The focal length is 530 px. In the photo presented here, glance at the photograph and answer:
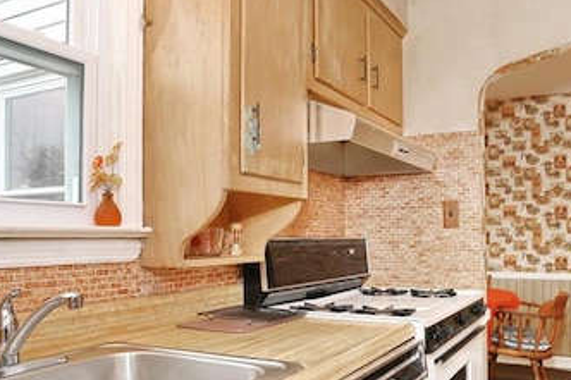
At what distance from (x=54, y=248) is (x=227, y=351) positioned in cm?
55

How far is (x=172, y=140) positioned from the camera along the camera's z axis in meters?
1.70

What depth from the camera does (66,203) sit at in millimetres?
1563

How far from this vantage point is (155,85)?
1.75 metres

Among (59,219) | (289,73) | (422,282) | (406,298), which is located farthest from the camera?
(422,282)

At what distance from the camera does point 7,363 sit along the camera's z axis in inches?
47.8

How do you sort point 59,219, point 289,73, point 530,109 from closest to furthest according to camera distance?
point 59,219
point 289,73
point 530,109

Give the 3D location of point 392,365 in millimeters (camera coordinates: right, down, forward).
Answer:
(300, 485, 1401)

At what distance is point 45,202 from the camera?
4.96 feet

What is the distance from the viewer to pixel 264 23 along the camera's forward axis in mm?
1799

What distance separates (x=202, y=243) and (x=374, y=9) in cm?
155

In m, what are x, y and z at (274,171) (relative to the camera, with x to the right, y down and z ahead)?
(-0.03, -0.06, 1.78)

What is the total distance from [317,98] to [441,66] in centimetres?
107

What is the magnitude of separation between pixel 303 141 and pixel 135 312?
2.70ft

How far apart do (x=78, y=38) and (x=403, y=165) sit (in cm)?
160

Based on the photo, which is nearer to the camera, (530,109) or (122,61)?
(122,61)

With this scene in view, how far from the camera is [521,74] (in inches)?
164

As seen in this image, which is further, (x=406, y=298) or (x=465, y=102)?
(x=465, y=102)

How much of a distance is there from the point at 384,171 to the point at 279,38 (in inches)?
47.9

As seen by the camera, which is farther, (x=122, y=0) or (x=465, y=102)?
(x=465, y=102)

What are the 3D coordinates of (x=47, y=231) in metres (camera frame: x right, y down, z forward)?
(-0.59, 0.11, 1.41)

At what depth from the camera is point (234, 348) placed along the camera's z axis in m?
1.33

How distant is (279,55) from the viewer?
1864 millimetres
